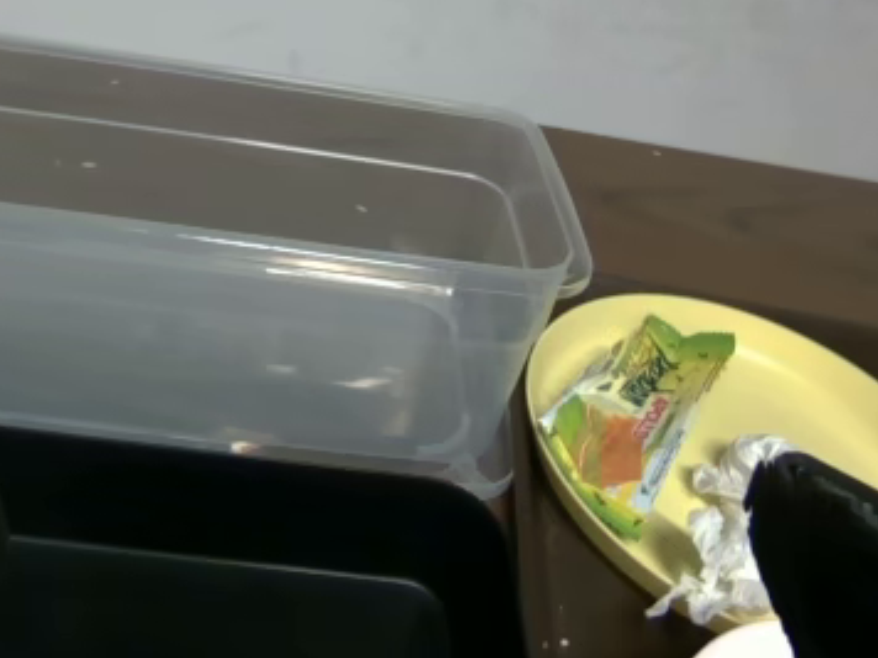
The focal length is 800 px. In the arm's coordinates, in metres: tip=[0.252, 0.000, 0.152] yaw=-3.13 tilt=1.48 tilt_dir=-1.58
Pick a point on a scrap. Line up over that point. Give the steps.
Scrap: at (716, 523)
Spot straight below the gripper: below the image
Gap right in the image ≈ 0.155 m
Gap up in the image ≈ 0.127 m
Image right, in the arm's axes = (cos(yaw), sin(yaw)) = (cos(-3.13), sin(-3.13)) = (-1.000, -0.012)
Image up, in the arm's axes = (-sin(yaw), cos(yaw)) = (0.012, -1.000)
Move = gap right * image right + gap up * image up = 0.155 * (-1.000, -0.012) + 0.127 * (0.012, -1.000) = (-0.153, -0.129) m
Target = tip + move = (0.252, 0.000) + (-0.153, -0.129) = (0.099, -0.129) m
Length of the move = sqrt((-0.153)^2 + (-0.129)^2) = 0.200 m
Lined up before moving (within 0.02 m)? 0.200 >= 0.02, so no
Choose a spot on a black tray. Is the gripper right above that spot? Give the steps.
Black tray: at (196, 550)
Spot straight below the gripper: below the image
Gap right in the image ≈ -0.028 m
Gap up in the image ≈ 0.104 m
Image right, in the arm's axes = (cos(yaw), sin(yaw)) = (cos(-3.13), sin(-3.13)) = (-1.000, -0.012)
Image up, in the arm's axes = (-sin(yaw), cos(yaw)) = (0.012, -1.000)
Move = gap right * image right + gap up * image up = -0.028 * (-1.000, -0.012) + 0.104 * (0.012, -1.000) = (0.029, -0.104) m
Target = tip + move = (0.252, 0.000) + (0.029, -0.104) = (0.281, -0.104) m
Length of the move = sqrt(0.029^2 + (-0.104)^2) = 0.108 m
Lined up (within 0.02 m)? 0.108 >= 0.02, so no
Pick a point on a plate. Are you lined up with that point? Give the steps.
Plate: at (834, 417)
Spot straight below the gripper: below the image
Gap right in the image ≈ 0.242 m
Gap up in the image ≈ 0.198 m
Image right, in the arm's axes = (cos(yaw), sin(yaw)) = (cos(-3.13), sin(-3.13)) = (-1.000, -0.012)
Image up, in the arm's axes = (-sin(yaw), cos(yaw)) = (0.012, -1.000)
Move = gap right * image right + gap up * image up = 0.242 * (-1.000, -0.012) + 0.198 * (0.012, -1.000) = (-0.240, -0.201) m
Target = tip + move = (0.252, 0.000) + (-0.240, -0.201) = (0.012, -0.201) m
Length of the move = sqrt((-0.240)^2 + (-0.201)^2) = 0.313 m
Lined up (within 0.02 m)? 0.313 >= 0.02, so no
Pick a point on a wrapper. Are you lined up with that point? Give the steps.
Wrapper: at (642, 412)
Spot straight below the gripper: below the image
Gap right in the image ≈ 0.144 m
Gap up in the image ≈ 0.182 m
Image right, in the arm's axes = (cos(yaw), sin(yaw)) = (cos(-3.13), sin(-3.13)) = (-1.000, -0.012)
Image up, in the arm's axes = (-sin(yaw), cos(yaw)) = (0.012, -1.000)
Move = gap right * image right + gap up * image up = 0.144 * (-1.000, -0.012) + 0.182 * (0.012, -1.000) = (-0.142, -0.184) m
Target = tip + move = (0.252, 0.000) + (-0.142, -0.184) = (0.110, -0.184) m
Length of the move = sqrt((-0.142)^2 + (-0.184)^2) = 0.232 m
Lined up (within 0.02 m)? 0.232 >= 0.02, so no
